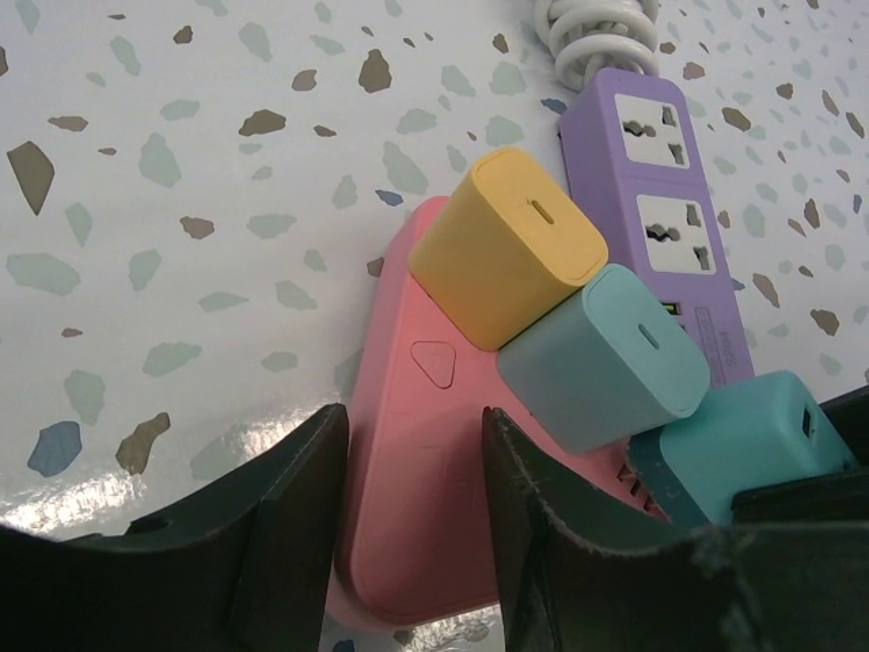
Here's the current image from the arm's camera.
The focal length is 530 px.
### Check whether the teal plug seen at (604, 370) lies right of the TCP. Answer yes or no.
Yes.

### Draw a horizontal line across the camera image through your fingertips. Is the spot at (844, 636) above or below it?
The spot at (844, 636) appears below the fingertips in the camera image.

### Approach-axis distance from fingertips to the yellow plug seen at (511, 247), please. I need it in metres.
The yellow plug seen at (511, 247) is 0.024 metres ahead.

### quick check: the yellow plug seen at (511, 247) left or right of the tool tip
The answer is right.

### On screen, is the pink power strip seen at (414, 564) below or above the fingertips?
The pink power strip seen at (414, 564) appears below the fingertips in the photo.

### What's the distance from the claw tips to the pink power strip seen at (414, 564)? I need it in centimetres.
About 3.8 centimetres straight-line.

